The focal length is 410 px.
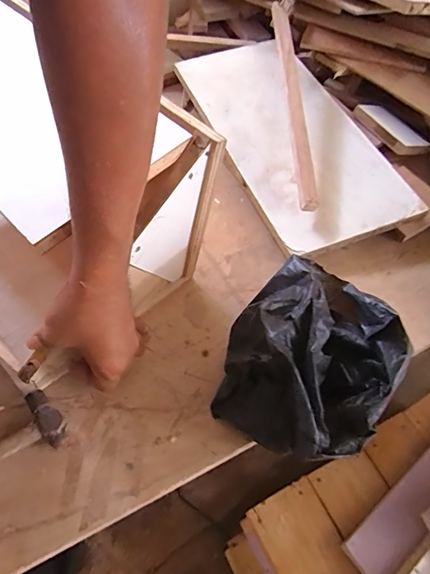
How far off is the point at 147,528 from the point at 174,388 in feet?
2.462

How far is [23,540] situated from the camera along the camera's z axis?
36.0 centimetres

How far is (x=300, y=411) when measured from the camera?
0.376 metres

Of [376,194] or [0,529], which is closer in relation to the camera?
[0,529]

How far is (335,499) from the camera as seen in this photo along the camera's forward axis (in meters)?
0.545

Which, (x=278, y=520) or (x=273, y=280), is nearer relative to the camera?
(x=273, y=280)

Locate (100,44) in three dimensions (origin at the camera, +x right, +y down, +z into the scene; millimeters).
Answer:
(-67, -142, 240)

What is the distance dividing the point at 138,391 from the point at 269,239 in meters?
0.281

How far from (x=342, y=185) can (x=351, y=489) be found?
0.428 meters

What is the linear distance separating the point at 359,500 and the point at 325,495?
44 millimetres

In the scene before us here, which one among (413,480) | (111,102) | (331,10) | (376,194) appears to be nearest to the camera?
(111,102)

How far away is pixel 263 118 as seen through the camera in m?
0.680

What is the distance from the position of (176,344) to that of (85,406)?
0.396ft

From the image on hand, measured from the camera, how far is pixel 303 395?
373 millimetres

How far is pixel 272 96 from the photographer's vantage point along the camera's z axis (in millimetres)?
704

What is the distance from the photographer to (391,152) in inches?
26.22

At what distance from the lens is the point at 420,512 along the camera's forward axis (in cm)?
50.2

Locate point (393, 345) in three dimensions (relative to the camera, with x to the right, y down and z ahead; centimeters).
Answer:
(18.2, 6.0, 41.9)

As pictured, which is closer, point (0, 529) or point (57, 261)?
point (0, 529)

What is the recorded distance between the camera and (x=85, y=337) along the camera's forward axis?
1.180ft

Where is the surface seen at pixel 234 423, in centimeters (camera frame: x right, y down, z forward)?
(2.1, 14.3, 43.0)

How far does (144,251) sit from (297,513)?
0.390 m

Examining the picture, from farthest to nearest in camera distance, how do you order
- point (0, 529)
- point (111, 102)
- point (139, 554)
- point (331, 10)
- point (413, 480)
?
point (139, 554) → point (331, 10) → point (413, 480) → point (0, 529) → point (111, 102)
